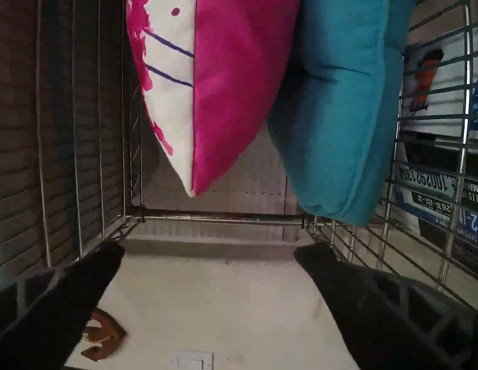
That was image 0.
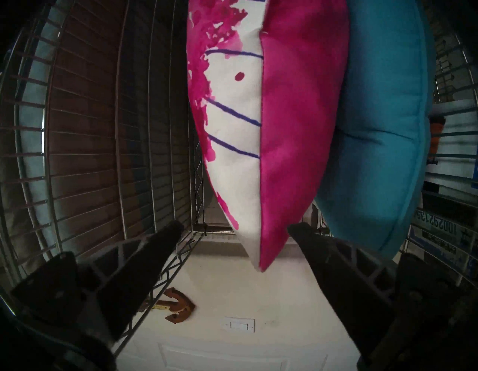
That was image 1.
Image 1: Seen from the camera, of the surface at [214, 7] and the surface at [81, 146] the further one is the surface at [81, 146].
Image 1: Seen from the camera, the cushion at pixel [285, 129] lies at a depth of 4.3 inches.
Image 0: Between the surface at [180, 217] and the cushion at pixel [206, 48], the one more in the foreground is the cushion at pixel [206, 48].
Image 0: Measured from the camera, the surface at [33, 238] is 11.1 inches away.
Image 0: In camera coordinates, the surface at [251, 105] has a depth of 8.6 inches.
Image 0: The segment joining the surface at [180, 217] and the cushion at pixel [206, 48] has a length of 16.9 inches.
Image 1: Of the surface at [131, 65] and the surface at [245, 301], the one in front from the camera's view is the surface at [131, 65].
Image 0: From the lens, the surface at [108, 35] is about 17.3 inches away.
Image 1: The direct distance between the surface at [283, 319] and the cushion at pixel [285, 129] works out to 29.2 inches.
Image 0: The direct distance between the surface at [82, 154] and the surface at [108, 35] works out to 8.2 inches.
